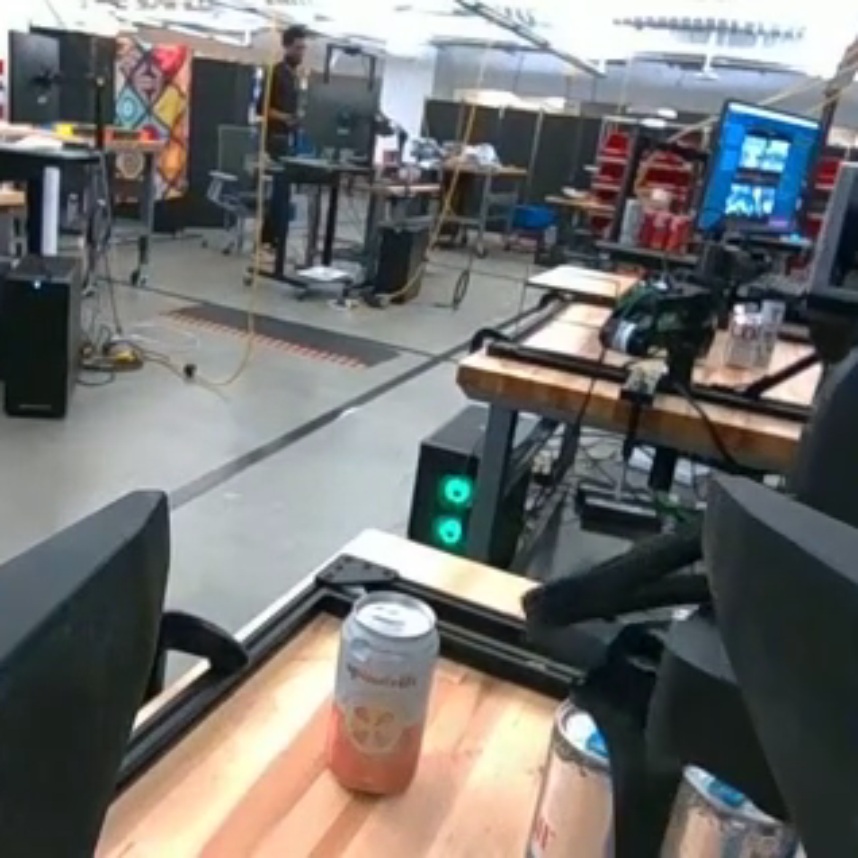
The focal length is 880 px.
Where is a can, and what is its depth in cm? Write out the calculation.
Pixel: (389, 640)
Edge pixels: (364, 792), (397, 595)
Apparent size = √((397 - 364)² + (792 - 595)²) = 200 px
Physical size ≈ 13.4 cm
Depth = focal length × physical size / apparent size = 880 × 13.4 / 200 = 59.0 cm
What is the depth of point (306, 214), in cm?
660.4
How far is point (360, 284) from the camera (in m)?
6.349
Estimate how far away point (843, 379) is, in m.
0.204
